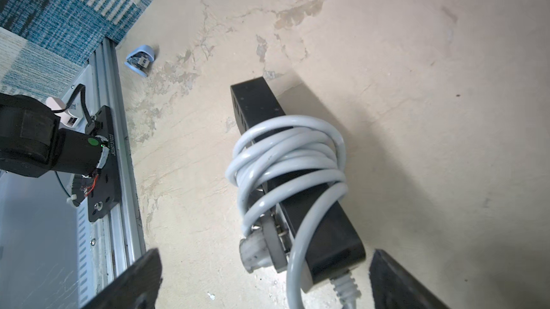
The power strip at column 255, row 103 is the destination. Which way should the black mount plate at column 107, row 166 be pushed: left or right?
right
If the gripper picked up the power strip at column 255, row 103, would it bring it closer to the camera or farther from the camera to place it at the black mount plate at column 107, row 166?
farther
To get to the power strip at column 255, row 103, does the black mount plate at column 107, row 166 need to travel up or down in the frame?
up
